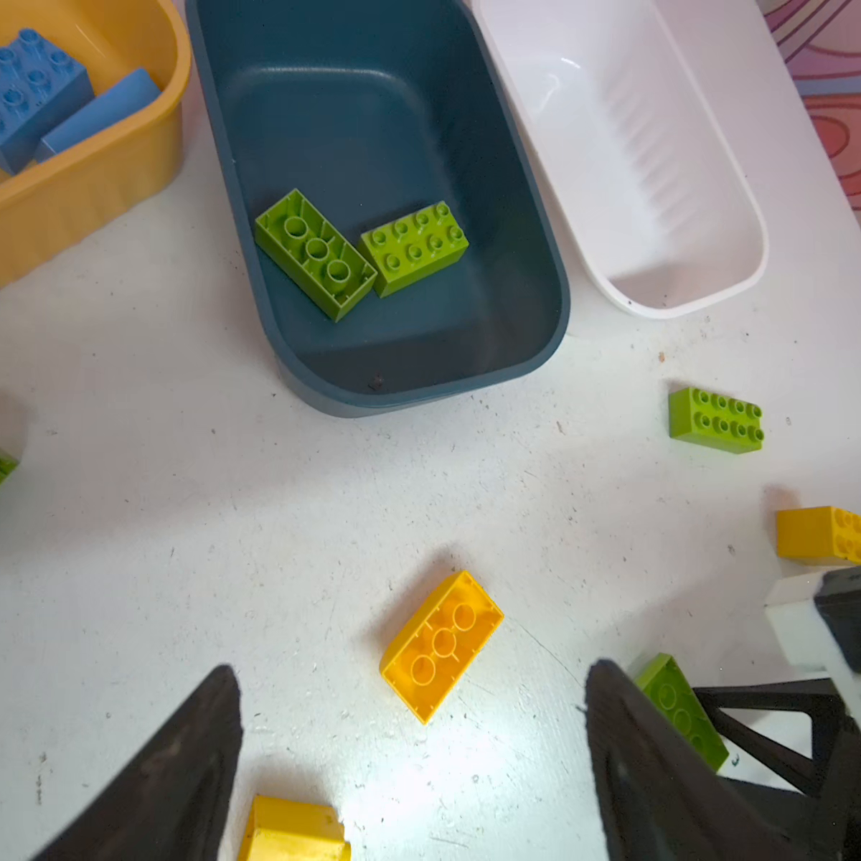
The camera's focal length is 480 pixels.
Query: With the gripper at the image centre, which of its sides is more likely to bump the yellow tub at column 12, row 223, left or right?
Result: Left
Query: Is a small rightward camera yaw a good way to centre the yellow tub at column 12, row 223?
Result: No
